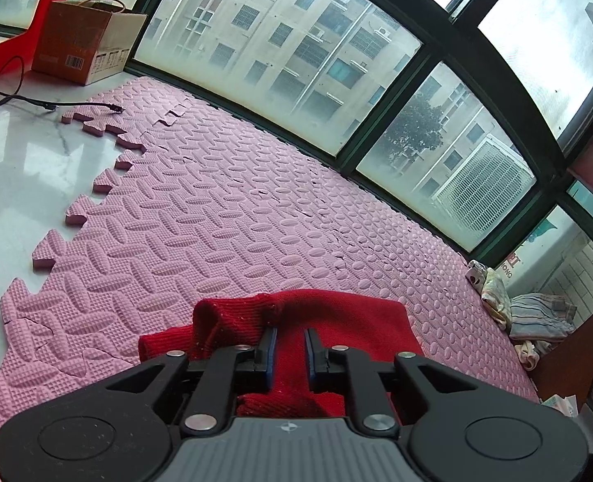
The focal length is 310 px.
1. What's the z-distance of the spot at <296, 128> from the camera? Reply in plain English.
The estimated depth of the spot at <296, 128> from the camera is 70.2 cm.
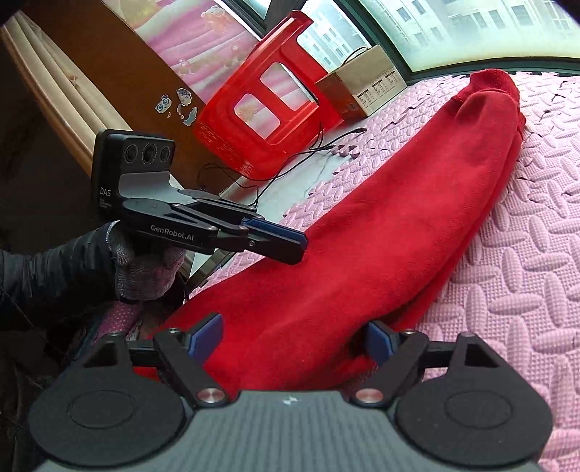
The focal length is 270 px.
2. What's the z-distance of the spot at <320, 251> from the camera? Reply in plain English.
The estimated depth of the spot at <320, 251> from the camera is 22.9 cm.
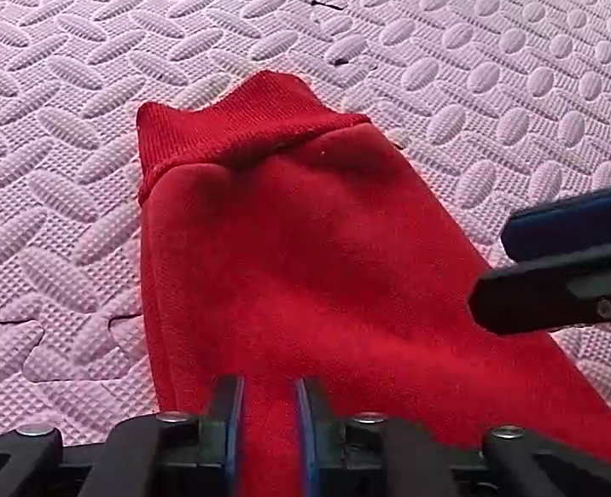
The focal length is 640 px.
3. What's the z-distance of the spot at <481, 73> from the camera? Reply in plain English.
The estimated depth of the spot at <481, 73> from the camera is 32.0 cm.
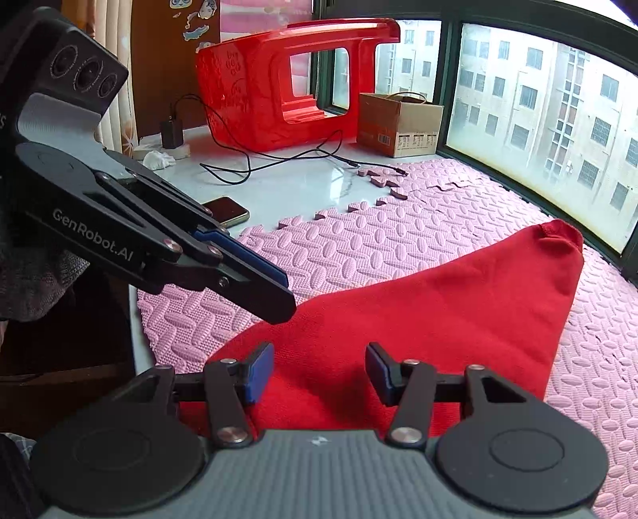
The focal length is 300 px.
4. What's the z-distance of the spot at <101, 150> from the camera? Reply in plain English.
The estimated depth of the spot at <101, 150> from the camera is 12.8 cm.
